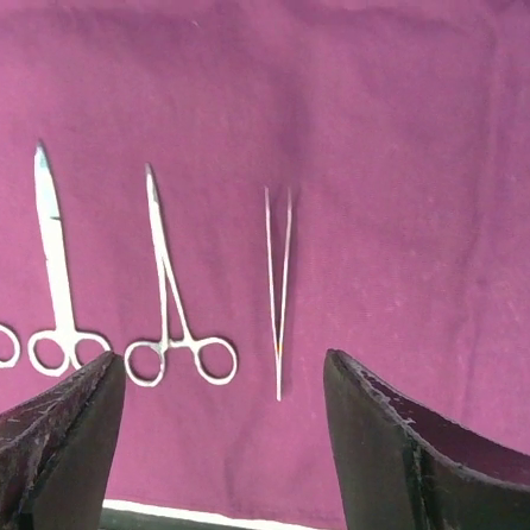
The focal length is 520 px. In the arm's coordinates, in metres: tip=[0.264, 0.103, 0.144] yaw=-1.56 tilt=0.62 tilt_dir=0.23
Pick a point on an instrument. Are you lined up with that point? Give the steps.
Instrument: pixel (196, 345)
Spot straight below the gripper: (264, 266)
Offset right in the picture: about -0.037 m
Offset up in the picture: about -0.048 m
Picture right, in the arm's axes = (cos(yaw), sin(yaw)) = (cos(-1.56), sin(-1.56)) = (0.011, -1.000)
Picture up, in the arm's axes = (-sin(yaw), cos(yaw)) = (1.000, 0.011)
Move = offset right * picture right + offset up * picture up = -0.037 * (0.011, -1.000) + (-0.048) * (1.000, 0.011) = (-0.048, 0.036) m
Goal = tip + move = (0.264, 0.103) + (-0.048, 0.036) = (0.216, 0.139) m
Length of the move = sqrt((-0.048)^2 + 0.036^2) = 0.060 m
Lined up (within 0.02 m)? 0.060 >= 0.02, so no
